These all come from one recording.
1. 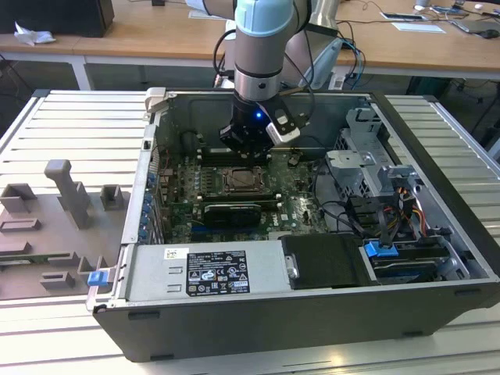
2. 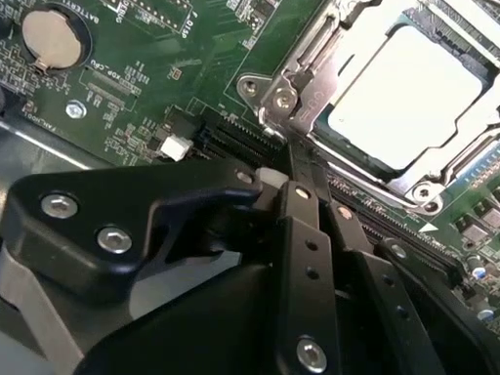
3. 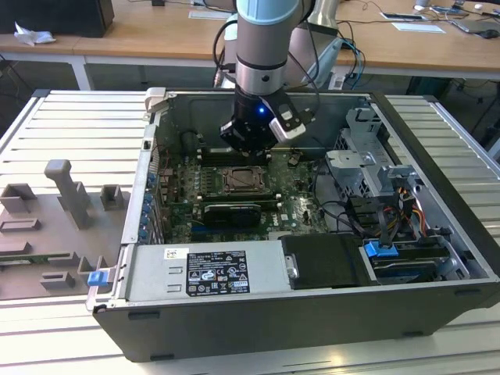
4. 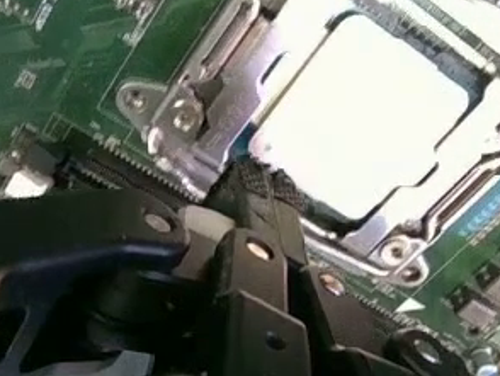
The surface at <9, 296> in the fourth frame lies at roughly 8.3 cm from the camera.
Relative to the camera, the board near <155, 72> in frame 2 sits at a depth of 14.4 cm.
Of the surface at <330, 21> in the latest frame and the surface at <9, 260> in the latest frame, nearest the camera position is the surface at <9, 260> in the latest frame.
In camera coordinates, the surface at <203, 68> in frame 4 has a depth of 16.3 cm.
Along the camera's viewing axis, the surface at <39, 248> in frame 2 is 6.8 cm out.
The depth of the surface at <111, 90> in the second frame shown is 15.0 cm.
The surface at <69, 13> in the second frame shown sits 13.4 cm from the camera.
